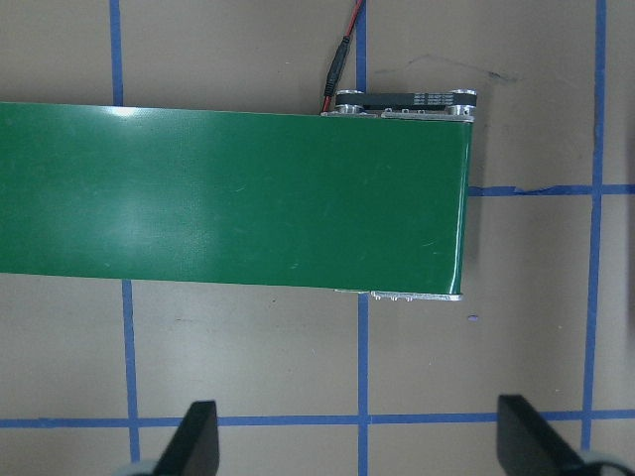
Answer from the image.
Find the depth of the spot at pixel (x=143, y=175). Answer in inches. 15.8 in
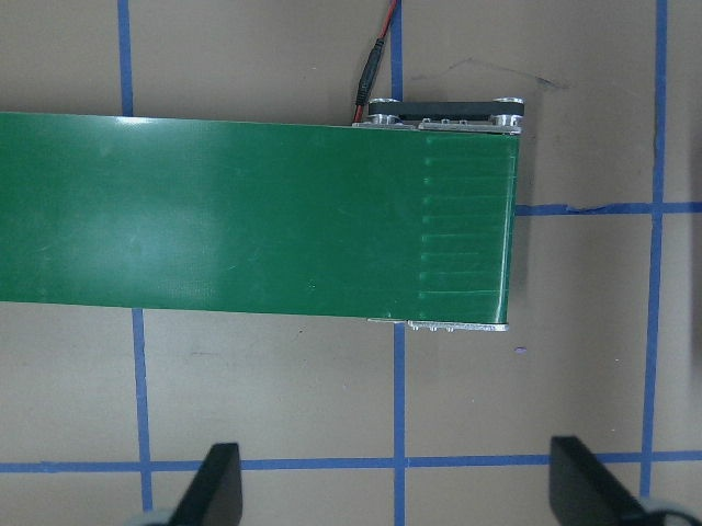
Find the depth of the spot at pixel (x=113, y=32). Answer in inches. 17.6 in
